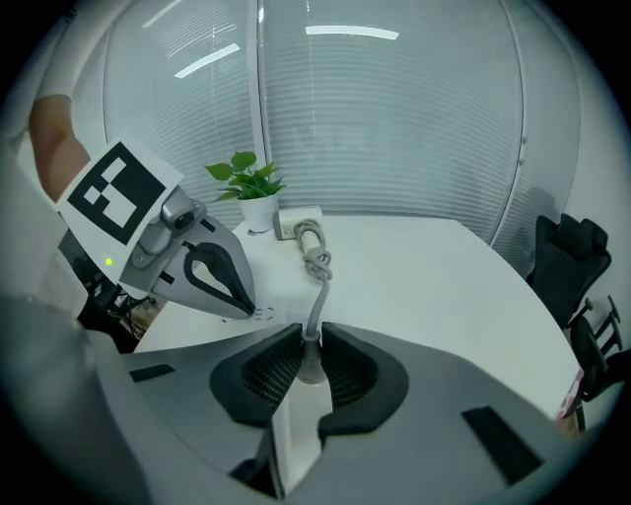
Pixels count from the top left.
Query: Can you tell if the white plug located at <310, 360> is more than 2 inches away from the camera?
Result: Yes.
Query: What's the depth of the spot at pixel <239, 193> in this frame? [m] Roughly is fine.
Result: 0.37 meters.
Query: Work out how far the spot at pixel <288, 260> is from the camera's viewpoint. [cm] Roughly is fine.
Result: 31 centimeters.
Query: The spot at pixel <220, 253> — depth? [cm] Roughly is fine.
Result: 14 centimeters.
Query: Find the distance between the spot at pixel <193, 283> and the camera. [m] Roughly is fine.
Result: 0.11 meters.
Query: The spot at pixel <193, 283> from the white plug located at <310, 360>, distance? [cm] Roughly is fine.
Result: 12 centimeters.
